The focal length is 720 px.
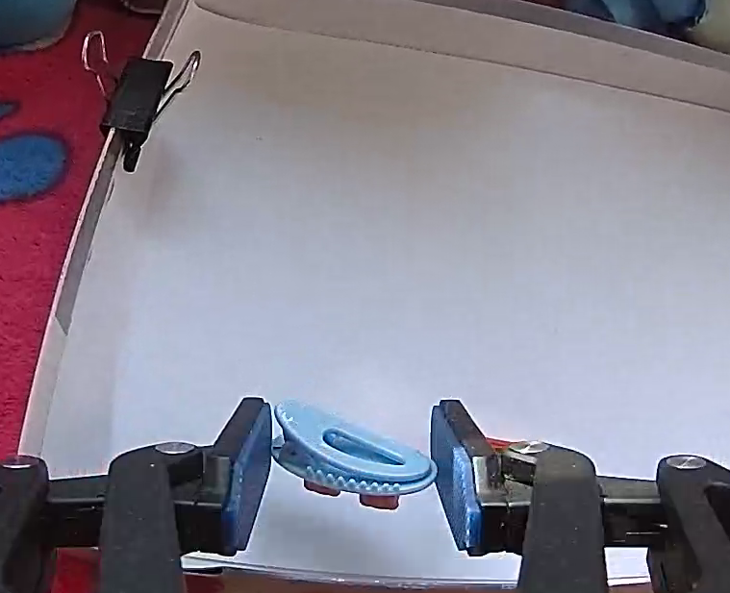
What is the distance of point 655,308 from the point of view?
0.807ft

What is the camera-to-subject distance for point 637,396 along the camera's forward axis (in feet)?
0.740

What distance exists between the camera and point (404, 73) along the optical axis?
28.4 cm

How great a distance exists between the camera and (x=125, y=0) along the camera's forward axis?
0.279m

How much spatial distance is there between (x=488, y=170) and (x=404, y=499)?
0.130 m

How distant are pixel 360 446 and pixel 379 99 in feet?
0.542

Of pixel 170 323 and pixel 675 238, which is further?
pixel 675 238

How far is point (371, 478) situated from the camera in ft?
0.462

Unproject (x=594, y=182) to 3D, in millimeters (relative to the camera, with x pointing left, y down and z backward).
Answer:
(-91, -45, -273)

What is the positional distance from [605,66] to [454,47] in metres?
0.070

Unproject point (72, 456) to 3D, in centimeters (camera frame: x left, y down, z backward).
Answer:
(7.2, 4.0, -16.4)

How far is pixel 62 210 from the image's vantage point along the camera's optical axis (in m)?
0.221

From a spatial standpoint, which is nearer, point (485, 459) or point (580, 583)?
point (580, 583)

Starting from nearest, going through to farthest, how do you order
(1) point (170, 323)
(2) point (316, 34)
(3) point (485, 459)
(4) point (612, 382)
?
(3) point (485, 459), (1) point (170, 323), (4) point (612, 382), (2) point (316, 34)

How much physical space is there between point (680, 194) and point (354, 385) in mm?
166

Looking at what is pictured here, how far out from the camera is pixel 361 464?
0.466 ft

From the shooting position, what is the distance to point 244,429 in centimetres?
12.9

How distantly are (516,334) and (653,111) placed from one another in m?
0.146

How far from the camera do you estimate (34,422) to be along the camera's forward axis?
15.2cm

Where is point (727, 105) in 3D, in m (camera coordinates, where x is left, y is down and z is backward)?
(-0.178, -0.091, -0.310)

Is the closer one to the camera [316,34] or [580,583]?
[580,583]

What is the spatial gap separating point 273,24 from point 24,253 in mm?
143

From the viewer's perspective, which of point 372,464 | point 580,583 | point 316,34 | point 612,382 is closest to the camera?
point 580,583
